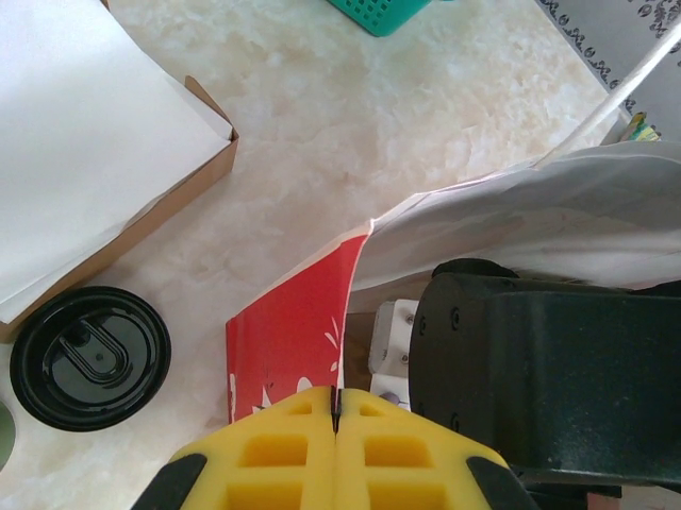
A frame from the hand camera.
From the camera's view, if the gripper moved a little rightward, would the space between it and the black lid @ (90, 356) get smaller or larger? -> Larger
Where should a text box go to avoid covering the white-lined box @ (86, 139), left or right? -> Right
